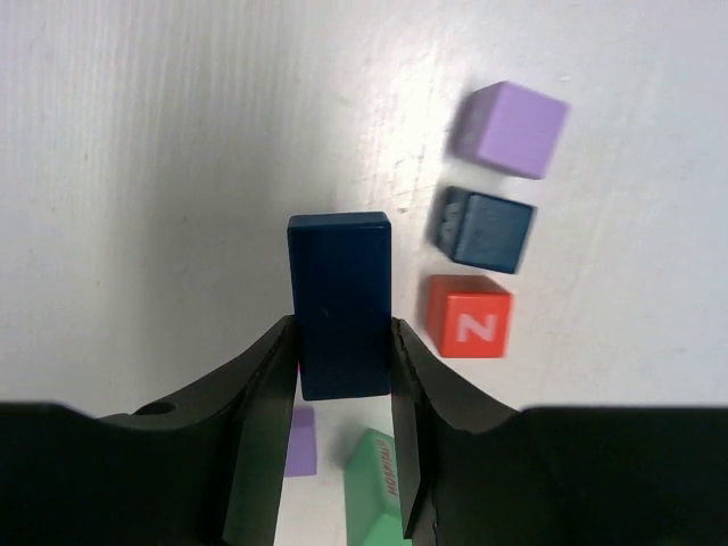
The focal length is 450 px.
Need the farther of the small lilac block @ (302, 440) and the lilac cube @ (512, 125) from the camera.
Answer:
the small lilac block
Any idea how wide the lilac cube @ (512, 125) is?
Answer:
4.2 centimetres
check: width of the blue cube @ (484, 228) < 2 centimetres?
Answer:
no
